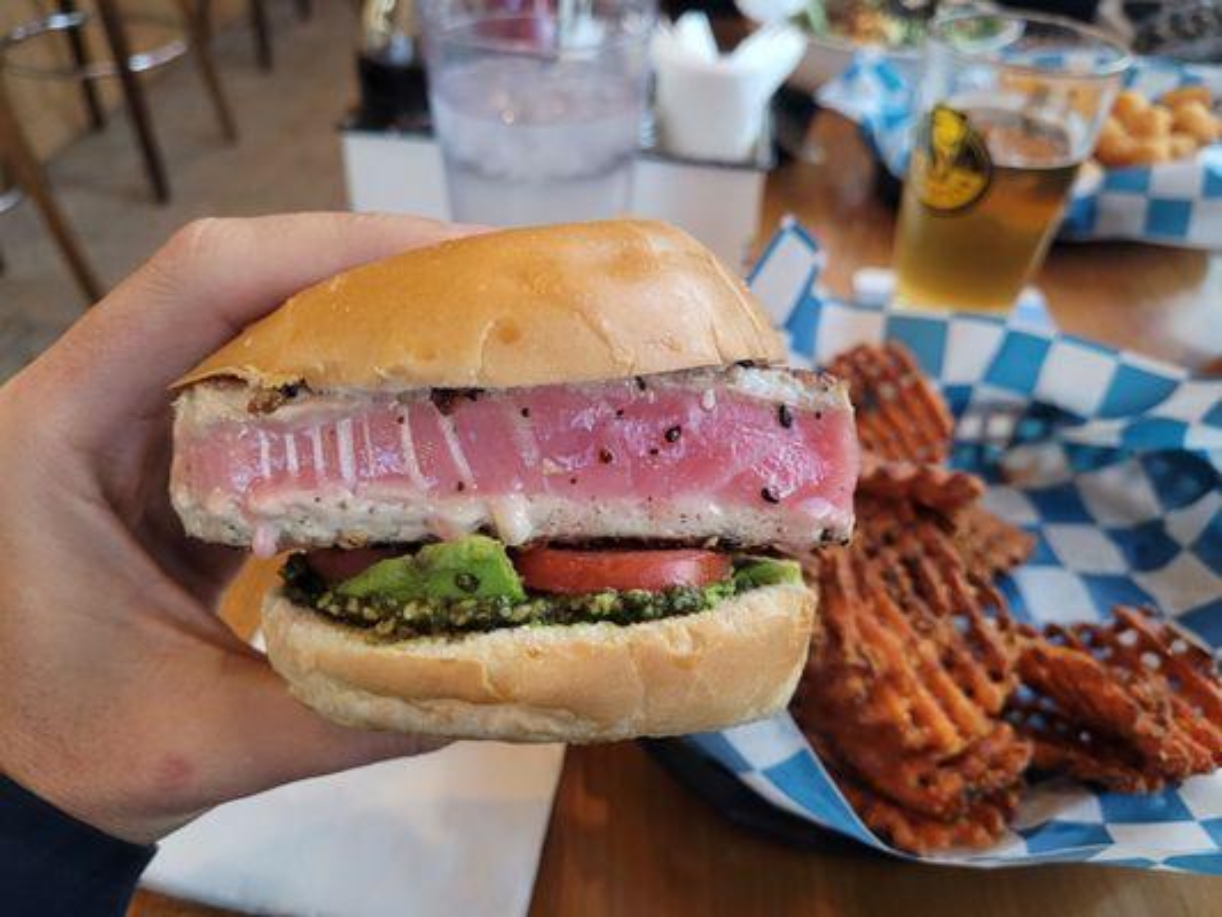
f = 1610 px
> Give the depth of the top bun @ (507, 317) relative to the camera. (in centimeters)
32.3 centimeters
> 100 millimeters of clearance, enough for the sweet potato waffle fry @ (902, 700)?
yes
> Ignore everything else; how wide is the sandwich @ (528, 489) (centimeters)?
14.0 centimeters
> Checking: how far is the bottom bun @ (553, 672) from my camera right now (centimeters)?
31.8 centimeters
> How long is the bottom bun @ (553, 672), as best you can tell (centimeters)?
10.4 centimeters
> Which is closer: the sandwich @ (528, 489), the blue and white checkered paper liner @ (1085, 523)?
the sandwich
